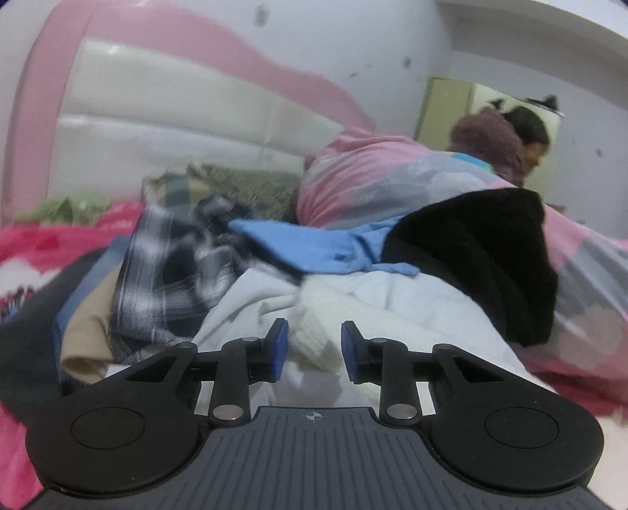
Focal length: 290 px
Question: From the camera's point of view, is the spot at pixel column 460, row 92 or the spot at pixel column 159, row 187 farther away?
Answer: the spot at pixel column 460, row 92

Question: So how far away from us is the spot at pixel column 297, row 305 in this picture (m)?
Answer: 0.184 meters

Question: In the actual world, the spot at pixel column 515, row 94 is how far from the spot at pixel column 126, row 317 (m)?
Answer: 2.801 meters

